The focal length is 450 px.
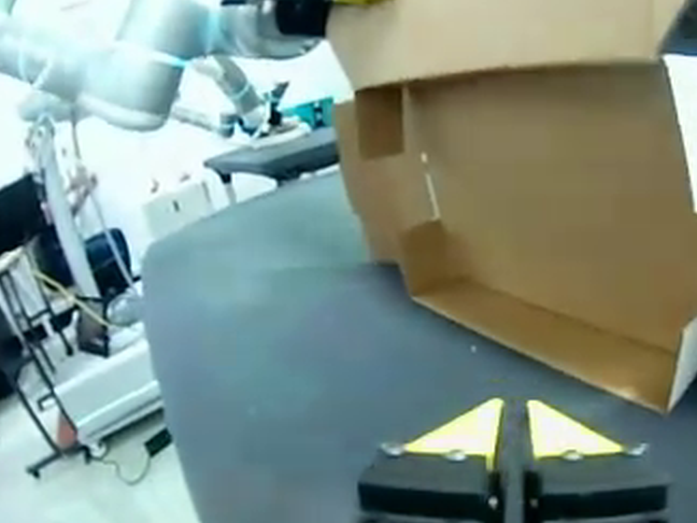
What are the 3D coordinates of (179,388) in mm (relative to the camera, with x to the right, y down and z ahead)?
(-117, 82, 278)

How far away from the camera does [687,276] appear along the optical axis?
0.147m

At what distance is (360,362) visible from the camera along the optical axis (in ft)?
0.827

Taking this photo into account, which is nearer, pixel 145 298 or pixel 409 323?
pixel 409 323

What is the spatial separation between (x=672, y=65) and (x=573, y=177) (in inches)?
3.73

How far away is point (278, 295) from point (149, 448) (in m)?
1.447

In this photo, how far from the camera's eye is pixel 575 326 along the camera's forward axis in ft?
0.723

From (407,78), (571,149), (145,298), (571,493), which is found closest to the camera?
(571,493)

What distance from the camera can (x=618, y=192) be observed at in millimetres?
162

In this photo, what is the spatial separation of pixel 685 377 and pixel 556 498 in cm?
12.7

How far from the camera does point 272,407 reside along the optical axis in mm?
235

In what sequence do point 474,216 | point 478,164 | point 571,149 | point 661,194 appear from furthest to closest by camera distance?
point 474,216, point 478,164, point 571,149, point 661,194

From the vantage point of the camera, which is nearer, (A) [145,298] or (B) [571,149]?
(B) [571,149]

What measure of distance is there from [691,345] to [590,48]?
12.0cm

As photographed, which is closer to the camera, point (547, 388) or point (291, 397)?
point (547, 388)

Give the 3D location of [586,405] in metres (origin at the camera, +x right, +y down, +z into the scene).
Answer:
(0.096, 0.064, 0.165)

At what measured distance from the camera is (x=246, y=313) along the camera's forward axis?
1.170 feet

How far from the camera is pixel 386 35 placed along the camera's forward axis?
0.211 m

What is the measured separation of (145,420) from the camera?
1.563 metres

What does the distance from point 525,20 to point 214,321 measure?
0.312 metres

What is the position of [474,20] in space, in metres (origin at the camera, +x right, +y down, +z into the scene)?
(0.044, -0.094, 0.153)

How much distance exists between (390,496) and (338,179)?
736 millimetres

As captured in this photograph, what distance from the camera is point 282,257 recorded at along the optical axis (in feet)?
1.501
